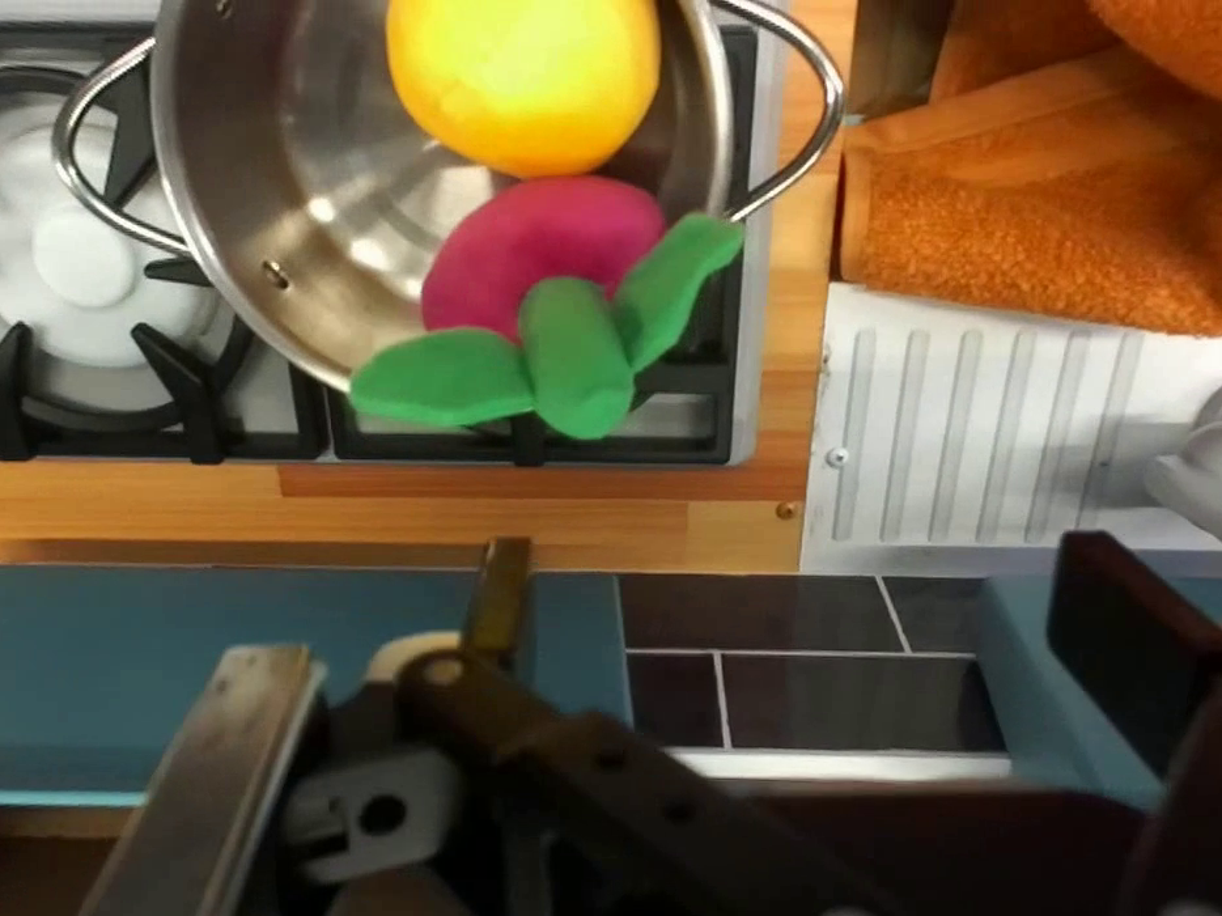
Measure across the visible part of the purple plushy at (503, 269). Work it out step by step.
Real size: about 6.0 cm
Edge pixels: (422, 311), (651, 195)
Size in the image = sqrt((651 - 422)^2 + (311 - 195)^2) = 257 px
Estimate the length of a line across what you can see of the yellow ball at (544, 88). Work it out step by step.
Real size: about 5.7 cm
Edge pixels: (397, 88), (656, 88)
Size in the image = 656 - 397 = 259 px
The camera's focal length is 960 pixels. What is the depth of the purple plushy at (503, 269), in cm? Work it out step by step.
Depth = focal length * real size / size in the image = 960 * 6.0 / 257 = 22.4 cm
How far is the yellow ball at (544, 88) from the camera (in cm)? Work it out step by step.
Depth = focal length * real size / size in the image = 960 * 5.7 / 259 = 21.1 cm
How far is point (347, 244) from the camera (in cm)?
26.7
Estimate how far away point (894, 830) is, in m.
0.082
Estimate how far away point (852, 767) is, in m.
0.278
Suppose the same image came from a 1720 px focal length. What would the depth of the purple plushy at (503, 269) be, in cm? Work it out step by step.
Depth = focal length * real size / size in the image = 1720 * 6.0 / 257 = 40.2 cm
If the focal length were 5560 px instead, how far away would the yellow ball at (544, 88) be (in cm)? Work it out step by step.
Depth = focal length * real size / size in the image = 5560 * 5.7 / 259 = 122.4 cm
